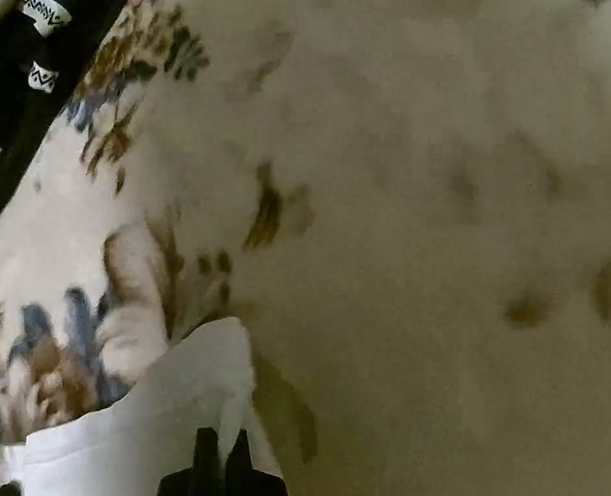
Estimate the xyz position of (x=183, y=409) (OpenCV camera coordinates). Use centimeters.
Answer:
(-4.7, 6.3, 14.3)

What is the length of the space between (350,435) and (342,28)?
5.84 inches

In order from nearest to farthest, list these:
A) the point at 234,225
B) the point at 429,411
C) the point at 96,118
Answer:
the point at 429,411, the point at 234,225, the point at 96,118

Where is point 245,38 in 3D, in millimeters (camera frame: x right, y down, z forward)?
(-21, -97, 164)

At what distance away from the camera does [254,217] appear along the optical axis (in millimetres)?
151

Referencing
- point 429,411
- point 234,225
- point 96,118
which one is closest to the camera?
point 429,411

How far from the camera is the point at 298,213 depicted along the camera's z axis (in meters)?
0.142

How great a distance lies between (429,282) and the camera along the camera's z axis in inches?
4.61

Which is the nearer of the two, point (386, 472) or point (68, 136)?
point (386, 472)

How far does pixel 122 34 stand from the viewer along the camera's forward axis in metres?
0.219

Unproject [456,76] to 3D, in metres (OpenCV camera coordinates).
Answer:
(0.053, -0.059, 0.120)

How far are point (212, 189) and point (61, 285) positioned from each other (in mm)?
134

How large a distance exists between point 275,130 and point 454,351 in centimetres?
10.0

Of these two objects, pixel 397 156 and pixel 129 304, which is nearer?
pixel 397 156

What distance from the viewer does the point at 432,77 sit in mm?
124

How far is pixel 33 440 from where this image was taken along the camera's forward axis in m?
0.201

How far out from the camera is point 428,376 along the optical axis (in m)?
0.113

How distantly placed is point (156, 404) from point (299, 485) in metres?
0.070

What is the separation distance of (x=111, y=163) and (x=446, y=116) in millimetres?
174

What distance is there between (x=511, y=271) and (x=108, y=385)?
0.193m

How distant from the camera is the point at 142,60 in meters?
0.203

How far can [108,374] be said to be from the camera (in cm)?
18.5
